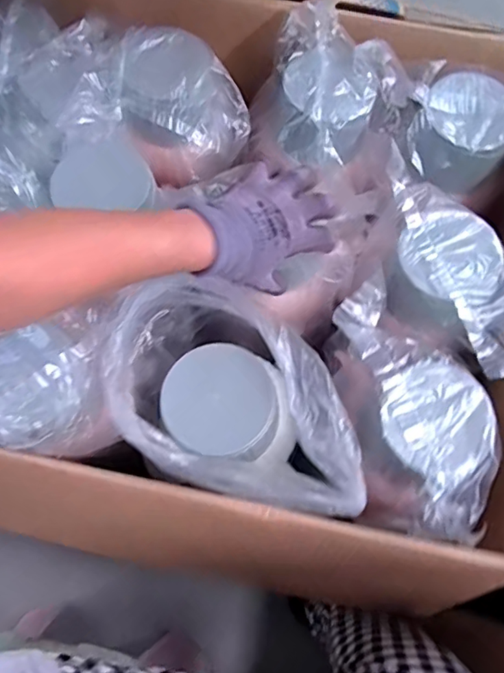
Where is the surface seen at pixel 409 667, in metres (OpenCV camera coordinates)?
(0.133, 0.281, 0.436)

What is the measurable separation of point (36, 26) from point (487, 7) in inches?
43.92

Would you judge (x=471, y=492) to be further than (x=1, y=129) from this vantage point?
No

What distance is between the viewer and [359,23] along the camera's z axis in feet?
1.81

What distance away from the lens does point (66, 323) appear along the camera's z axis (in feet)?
1.56

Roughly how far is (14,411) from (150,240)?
0.589 feet

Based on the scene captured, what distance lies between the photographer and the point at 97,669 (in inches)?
16.26

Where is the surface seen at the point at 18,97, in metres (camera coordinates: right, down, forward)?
(-0.252, -0.257, 0.571)

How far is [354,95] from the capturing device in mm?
539

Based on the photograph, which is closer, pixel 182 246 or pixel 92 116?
pixel 182 246

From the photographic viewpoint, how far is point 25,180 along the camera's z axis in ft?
1.75

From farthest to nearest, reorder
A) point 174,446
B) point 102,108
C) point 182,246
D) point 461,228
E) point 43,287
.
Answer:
point 102,108, point 461,228, point 174,446, point 182,246, point 43,287

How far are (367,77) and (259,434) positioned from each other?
0.38 metres

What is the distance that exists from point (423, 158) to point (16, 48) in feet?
1.45

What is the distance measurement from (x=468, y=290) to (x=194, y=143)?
1.083 feet

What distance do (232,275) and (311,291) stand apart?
0.13m

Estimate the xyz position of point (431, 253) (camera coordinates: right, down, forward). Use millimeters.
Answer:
(169, -78, 490)

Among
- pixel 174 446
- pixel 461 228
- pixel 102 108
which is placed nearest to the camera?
pixel 174 446

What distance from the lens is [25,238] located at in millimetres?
315

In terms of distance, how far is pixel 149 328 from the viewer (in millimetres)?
531

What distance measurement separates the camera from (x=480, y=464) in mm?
428

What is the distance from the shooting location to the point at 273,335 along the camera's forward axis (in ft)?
1.46

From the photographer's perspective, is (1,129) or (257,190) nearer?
(257,190)
